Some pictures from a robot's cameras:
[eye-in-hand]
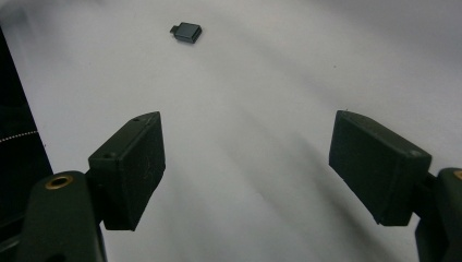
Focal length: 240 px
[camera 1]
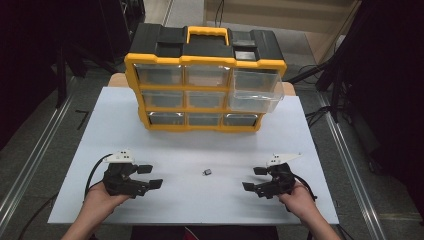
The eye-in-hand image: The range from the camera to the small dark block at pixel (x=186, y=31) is 18.8 cm.
